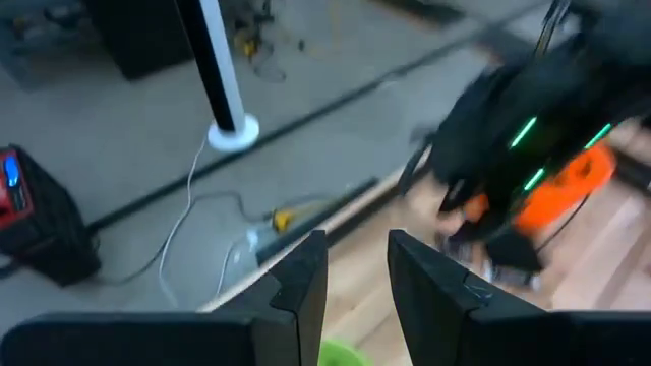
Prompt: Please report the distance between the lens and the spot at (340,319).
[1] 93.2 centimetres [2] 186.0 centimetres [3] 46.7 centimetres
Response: [3]

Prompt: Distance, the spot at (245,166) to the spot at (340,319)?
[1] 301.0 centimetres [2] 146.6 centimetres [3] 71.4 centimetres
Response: [2]

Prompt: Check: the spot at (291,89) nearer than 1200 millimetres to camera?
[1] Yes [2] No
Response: [2]

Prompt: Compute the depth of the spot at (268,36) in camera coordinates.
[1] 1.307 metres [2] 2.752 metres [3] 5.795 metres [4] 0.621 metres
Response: [2]

